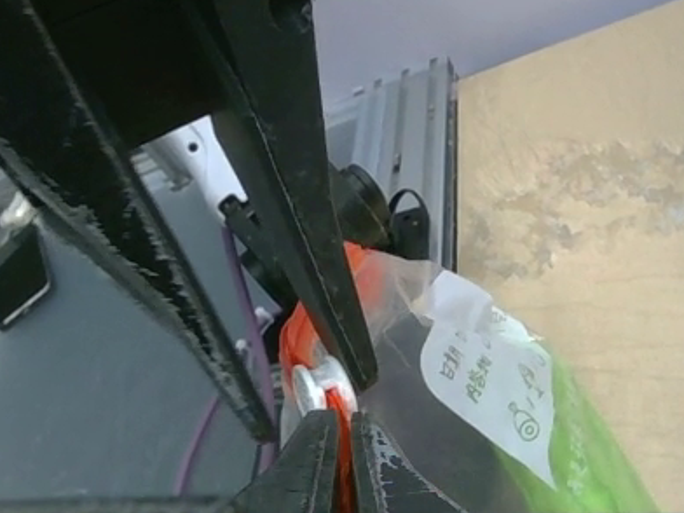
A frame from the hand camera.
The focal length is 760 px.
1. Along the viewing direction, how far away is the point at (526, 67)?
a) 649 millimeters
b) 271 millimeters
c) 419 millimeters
a
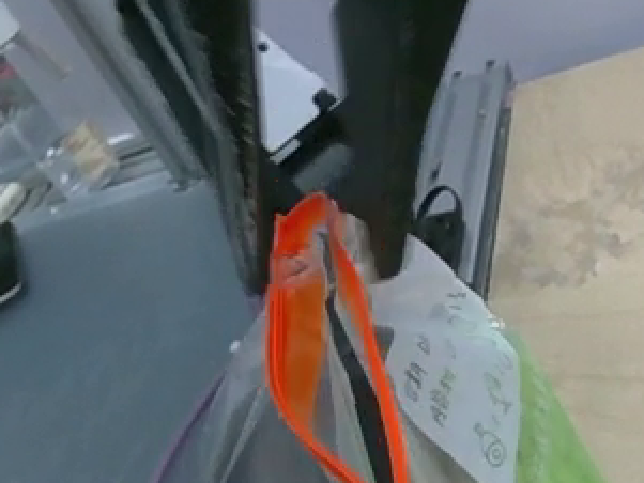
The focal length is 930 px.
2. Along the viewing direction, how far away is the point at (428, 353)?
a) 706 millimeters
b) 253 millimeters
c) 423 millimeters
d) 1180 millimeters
b
